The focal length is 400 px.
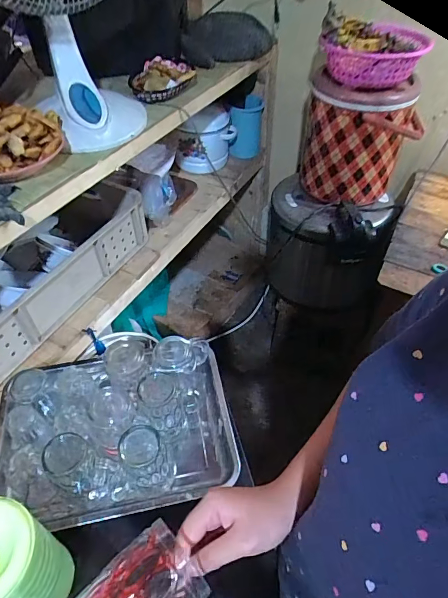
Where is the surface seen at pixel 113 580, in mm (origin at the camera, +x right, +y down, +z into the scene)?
(-90, 229, 329)

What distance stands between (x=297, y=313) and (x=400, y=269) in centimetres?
53.7

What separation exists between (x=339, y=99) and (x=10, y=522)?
3.609 feet

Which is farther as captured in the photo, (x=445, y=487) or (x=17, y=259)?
(x=17, y=259)

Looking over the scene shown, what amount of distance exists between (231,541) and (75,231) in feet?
3.27

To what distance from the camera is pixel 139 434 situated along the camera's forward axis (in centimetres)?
58.1

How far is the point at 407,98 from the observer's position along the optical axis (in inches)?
40.58

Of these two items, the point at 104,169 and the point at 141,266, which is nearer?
the point at 104,169

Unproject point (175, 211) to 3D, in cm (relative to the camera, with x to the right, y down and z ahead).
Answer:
(-13.7, -24.8, 114.7)

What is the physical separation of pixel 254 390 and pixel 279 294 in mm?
393

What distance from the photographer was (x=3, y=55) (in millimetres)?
879

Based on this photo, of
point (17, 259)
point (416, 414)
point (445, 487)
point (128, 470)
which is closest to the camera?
point (445, 487)

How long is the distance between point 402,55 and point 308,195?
1.364 ft

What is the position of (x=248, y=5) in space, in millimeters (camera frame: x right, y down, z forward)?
(81, -952, 1313)

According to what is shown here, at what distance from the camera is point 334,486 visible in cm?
30.7

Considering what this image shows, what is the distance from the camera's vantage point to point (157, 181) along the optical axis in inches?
44.82

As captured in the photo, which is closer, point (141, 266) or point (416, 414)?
point (416, 414)

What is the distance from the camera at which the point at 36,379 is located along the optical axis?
2.269 ft

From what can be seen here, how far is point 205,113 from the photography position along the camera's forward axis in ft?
3.77

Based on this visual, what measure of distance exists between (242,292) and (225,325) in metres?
0.15

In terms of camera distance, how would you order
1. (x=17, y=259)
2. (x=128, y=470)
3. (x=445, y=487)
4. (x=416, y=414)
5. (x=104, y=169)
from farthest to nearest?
(x=17, y=259)
(x=104, y=169)
(x=128, y=470)
(x=416, y=414)
(x=445, y=487)

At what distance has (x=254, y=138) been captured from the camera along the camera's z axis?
146.3 centimetres

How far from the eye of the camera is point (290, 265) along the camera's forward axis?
4.211 feet
